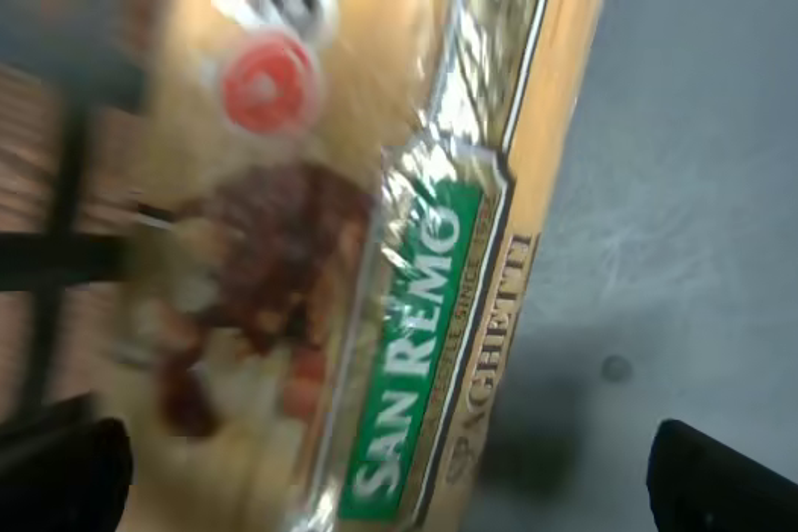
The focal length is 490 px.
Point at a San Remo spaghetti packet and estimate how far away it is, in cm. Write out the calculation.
Position in the image: (345, 168)
Endpoints: (132, 239), (522, 291)
Size in the image = sqrt((522 - 132)^2 + (291 - 239)^2) = 393 px
Physical size ≈ 8.3 cm
Distance = focal length * physical size / size in the image = 490 * 8.3 / 393 = 10.3 cm
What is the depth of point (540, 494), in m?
0.131
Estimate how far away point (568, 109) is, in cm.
10.4
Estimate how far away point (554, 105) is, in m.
0.101
